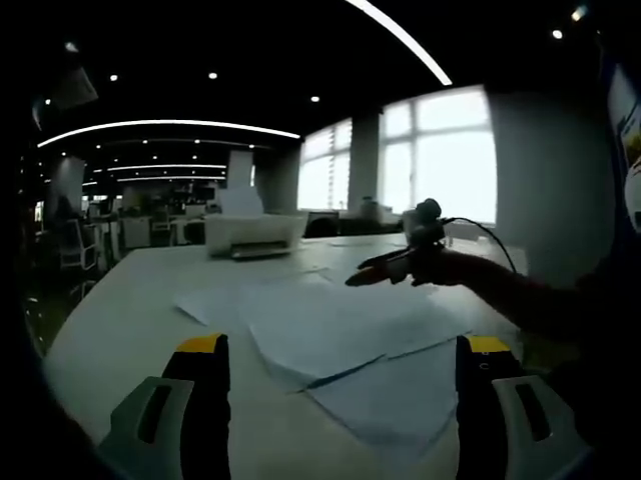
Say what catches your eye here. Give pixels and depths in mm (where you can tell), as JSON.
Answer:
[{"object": "printer", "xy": [255, 232], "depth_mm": 801}, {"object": "white table", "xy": [120, 320]}]

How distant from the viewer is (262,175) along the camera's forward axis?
19.638 feet

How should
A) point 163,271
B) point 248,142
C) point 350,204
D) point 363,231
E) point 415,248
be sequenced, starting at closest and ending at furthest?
point 415,248 → point 163,271 → point 363,231 → point 350,204 → point 248,142

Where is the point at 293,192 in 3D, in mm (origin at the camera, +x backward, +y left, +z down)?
(-5044, 1058, -1196)

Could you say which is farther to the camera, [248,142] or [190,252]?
[248,142]

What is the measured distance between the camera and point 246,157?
5.308 meters

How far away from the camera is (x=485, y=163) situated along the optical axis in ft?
6.138

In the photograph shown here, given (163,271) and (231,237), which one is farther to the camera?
(231,237)

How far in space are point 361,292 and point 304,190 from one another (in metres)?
4.444

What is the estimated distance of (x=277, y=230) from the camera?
2.811 feet

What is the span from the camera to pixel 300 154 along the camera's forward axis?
4806mm

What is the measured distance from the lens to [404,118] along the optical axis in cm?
267.6

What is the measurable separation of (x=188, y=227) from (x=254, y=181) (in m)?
3.630

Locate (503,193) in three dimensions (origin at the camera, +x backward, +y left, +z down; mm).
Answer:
(-1731, -1806, -517)

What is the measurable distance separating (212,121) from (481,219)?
452.4 centimetres

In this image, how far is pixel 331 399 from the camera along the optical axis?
0.169 m

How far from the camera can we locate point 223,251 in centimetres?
74.1

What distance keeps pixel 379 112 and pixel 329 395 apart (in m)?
3.709
